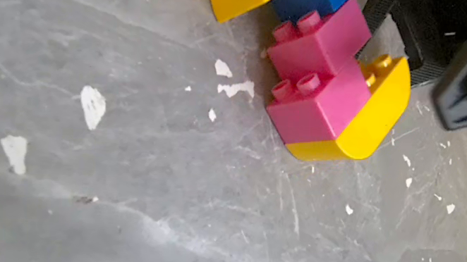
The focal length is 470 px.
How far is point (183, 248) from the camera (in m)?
0.171
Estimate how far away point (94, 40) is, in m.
0.156
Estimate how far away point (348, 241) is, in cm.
24.9
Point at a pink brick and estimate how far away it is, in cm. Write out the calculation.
Pixel: (319, 46)
Edges: (272, 62), (367, 28)
Span in the image = √((367 − 272)² + (62 − 28)²) = 101 px
Actual span ≈ 4.4 cm
Distance from the camera = focal length × actual span ÷ span in the image = 470 × 4.4 ÷ 101 = 20.5 cm
